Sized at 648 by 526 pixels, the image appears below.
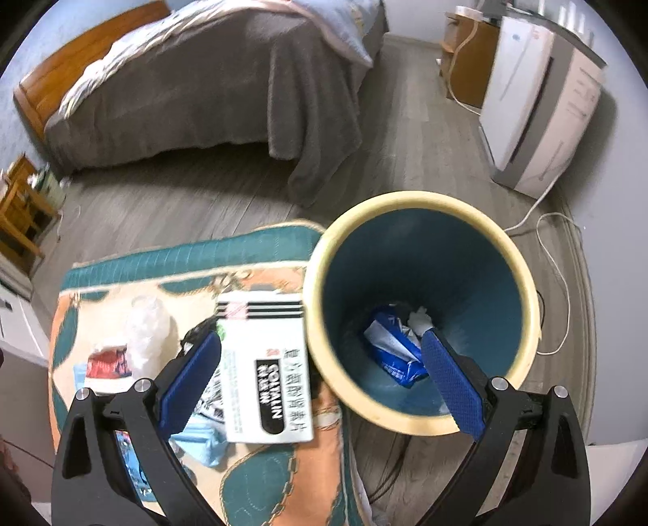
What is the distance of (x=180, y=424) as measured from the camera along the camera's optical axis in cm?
6.1

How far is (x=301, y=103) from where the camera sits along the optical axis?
0.419m

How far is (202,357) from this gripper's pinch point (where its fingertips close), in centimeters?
6.4

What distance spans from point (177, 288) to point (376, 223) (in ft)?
0.820

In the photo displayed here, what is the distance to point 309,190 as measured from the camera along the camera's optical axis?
0.613m

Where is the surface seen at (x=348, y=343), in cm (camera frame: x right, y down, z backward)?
(5.0, 14.6, -44.1)

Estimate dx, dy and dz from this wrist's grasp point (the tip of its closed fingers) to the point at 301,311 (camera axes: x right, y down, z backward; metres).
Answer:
(-0.017, 0.002, -0.073)

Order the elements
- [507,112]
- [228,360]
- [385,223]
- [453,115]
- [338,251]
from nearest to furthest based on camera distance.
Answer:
[228,360]
[338,251]
[385,223]
[507,112]
[453,115]

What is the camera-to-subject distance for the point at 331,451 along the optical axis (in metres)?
0.180

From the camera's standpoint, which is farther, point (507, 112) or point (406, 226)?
point (507, 112)

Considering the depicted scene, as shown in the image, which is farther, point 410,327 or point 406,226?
point 410,327

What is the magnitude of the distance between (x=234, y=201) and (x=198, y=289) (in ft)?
1.488

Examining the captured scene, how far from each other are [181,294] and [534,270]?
0.772m

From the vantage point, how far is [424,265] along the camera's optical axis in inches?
13.67

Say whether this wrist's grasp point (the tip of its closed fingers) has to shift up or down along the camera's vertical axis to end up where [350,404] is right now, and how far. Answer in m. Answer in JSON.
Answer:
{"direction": "down", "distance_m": 0.074}

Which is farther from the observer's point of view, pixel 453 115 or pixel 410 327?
pixel 453 115

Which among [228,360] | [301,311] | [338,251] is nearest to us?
[228,360]

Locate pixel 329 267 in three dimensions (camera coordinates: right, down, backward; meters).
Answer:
(0.008, 0.003, -0.244)

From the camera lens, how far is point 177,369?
7.3 cm

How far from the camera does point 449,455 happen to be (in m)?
0.322

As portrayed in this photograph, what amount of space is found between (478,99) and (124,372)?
1.554 m

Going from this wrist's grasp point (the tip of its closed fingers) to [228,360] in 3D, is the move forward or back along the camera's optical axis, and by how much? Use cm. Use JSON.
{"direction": "forward", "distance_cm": 4.7}

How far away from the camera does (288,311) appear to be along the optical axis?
200mm

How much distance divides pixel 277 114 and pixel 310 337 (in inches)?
16.69

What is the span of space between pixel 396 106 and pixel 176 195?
93.3cm

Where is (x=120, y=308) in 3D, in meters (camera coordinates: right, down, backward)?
(-0.280, 0.062, -0.262)

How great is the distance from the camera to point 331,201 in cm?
62.5
